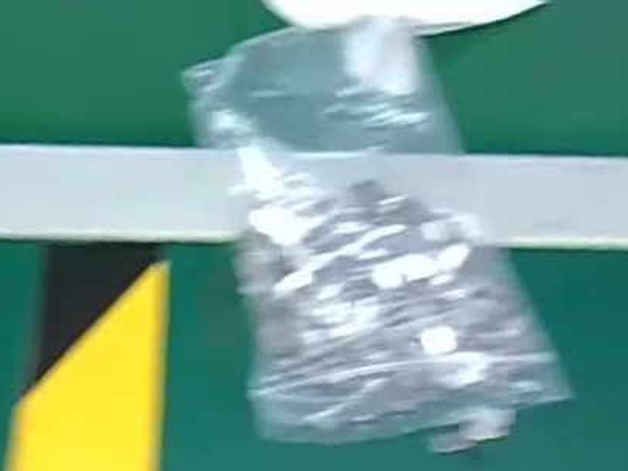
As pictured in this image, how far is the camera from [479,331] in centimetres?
32.0

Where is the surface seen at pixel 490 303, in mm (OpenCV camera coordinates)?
(57, 22, 325)

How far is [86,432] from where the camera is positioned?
0.950 ft

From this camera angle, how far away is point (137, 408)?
297 mm

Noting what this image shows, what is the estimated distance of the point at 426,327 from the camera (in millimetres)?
318

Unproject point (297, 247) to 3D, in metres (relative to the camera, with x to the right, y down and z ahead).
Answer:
(-0.005, 0.004, 0.326)

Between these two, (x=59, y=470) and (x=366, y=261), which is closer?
(x=59, y=470)

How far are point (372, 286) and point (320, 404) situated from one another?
49 mm

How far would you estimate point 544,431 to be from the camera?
661 millimetres

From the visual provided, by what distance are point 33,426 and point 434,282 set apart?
0.13m

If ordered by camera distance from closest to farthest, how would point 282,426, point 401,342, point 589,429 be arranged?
point 282,426, point 401,342, point 589,429

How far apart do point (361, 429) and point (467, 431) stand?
33 mm

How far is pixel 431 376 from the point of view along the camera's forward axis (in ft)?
1.01

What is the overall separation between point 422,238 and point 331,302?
1.59 inches

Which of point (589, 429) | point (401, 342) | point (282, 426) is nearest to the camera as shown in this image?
point (282, 426)

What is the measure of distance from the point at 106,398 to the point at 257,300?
0.06 m

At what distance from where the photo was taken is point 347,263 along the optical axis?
1.072ft

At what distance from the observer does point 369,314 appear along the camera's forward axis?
318 mm

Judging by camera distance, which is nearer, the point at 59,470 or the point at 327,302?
the point at 59,470

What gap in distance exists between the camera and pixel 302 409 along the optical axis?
288 millimetres

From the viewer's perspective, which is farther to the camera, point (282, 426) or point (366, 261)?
point (366, 261)

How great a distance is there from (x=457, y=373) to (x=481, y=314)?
2.3cm

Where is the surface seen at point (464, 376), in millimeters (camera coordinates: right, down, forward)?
(47, 44, 311)
